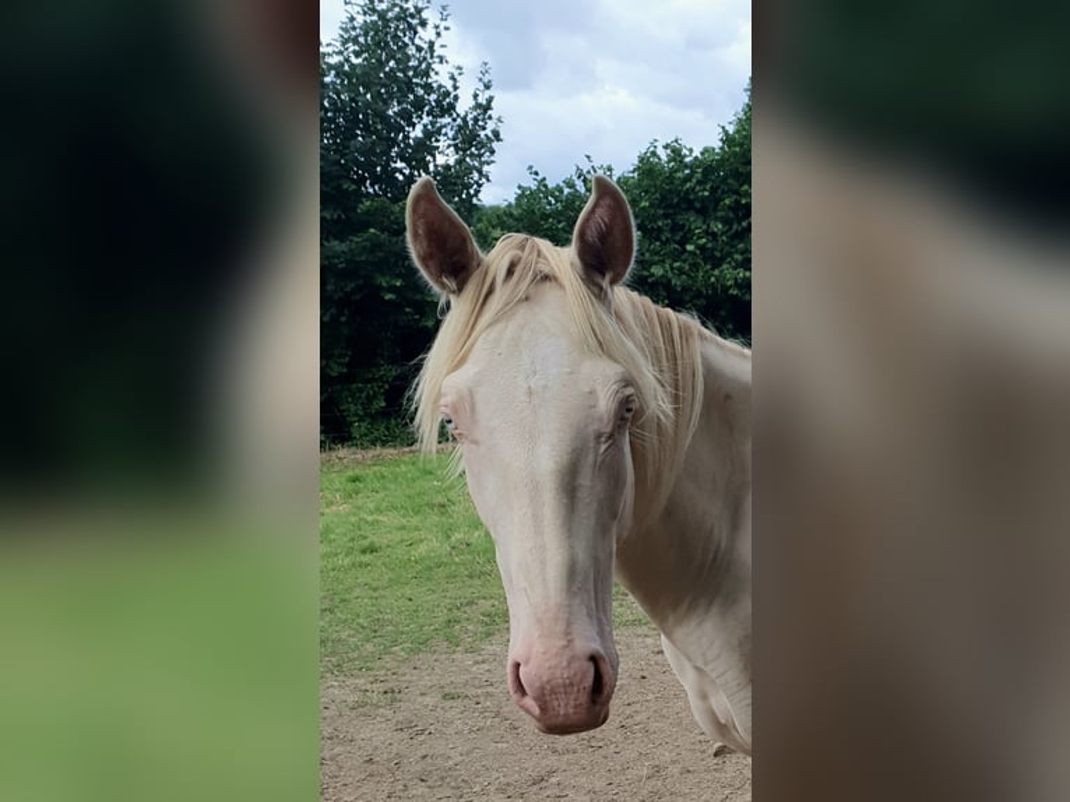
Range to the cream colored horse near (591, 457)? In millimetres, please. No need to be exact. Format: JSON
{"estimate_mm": 1135}

